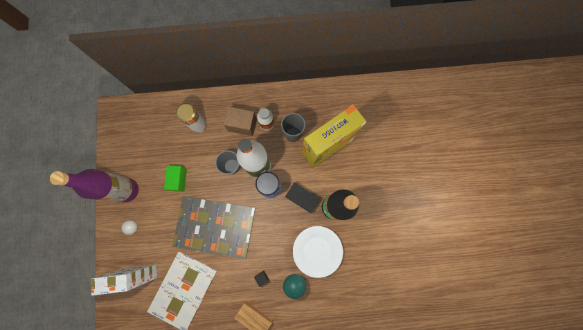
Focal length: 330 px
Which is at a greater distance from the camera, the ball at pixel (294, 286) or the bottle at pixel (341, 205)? As for the ball at pixel (294, 286) and the bottle at pixel (341, 205), the farther away is the ball.
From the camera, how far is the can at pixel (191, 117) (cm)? The camera sees the can at pixel (191, 117) at a depth of 90.4 cm.
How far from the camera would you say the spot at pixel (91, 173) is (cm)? By my estimate, the spot at pixel (91, 173) is 80.1 cm from the camera.
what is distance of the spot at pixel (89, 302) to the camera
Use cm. The depth at the spot at pixel (89, 302) is 165.8 cm.
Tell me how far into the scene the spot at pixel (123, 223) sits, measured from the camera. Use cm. The camera is separated from the spot at pixel (123, 223) by 95.6 cm.
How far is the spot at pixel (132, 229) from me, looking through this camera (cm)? The spot at pixel (132, 229) sits 95.0 cm from the camera.
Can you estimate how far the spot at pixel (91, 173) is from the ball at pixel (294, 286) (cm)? Taking depth into account, the ball at pixel (294, 286) and the spot at pixel (91, 173) are 59.6 cm apart.
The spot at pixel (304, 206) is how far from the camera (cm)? The distance from the camera to the spot at pixel (304, 206) is 96.1 cm.
